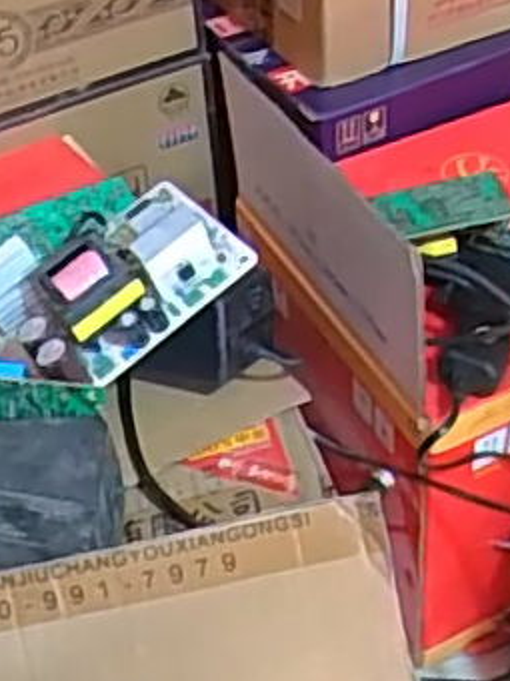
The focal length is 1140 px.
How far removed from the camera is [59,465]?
2.029ft

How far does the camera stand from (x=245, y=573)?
1.891ft

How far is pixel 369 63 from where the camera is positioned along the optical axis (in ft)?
3.16

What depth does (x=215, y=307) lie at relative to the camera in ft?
2.33

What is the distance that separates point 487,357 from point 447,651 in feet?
0.97

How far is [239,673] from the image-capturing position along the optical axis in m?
0.59

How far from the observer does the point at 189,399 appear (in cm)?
74.1

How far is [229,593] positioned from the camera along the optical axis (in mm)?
578

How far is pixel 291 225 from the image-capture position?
2.732 ft

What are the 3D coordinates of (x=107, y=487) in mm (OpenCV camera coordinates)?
(-80, 78, 622)

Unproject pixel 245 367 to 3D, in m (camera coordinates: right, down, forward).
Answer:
(-0.007, 0.017, 0.753)

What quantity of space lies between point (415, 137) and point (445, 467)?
326mm

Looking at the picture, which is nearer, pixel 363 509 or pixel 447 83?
pixel 363 509

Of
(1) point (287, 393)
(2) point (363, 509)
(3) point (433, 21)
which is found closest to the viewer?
(2) point (363, 509)

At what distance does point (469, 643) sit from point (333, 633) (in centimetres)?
37.8

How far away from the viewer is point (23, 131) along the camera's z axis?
100.9 cm

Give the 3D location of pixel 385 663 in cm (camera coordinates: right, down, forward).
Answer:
(6.4, 15.9, 59.5)

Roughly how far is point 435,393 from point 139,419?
0.20 metres

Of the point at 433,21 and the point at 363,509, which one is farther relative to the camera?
the point at 433,21

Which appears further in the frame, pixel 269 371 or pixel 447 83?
pixel 447 83

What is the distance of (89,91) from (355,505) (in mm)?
580

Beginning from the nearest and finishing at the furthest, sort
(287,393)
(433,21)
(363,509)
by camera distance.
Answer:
(363,509)
(287,393)
(433,21)

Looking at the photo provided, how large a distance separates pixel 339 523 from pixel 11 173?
1.854 feet
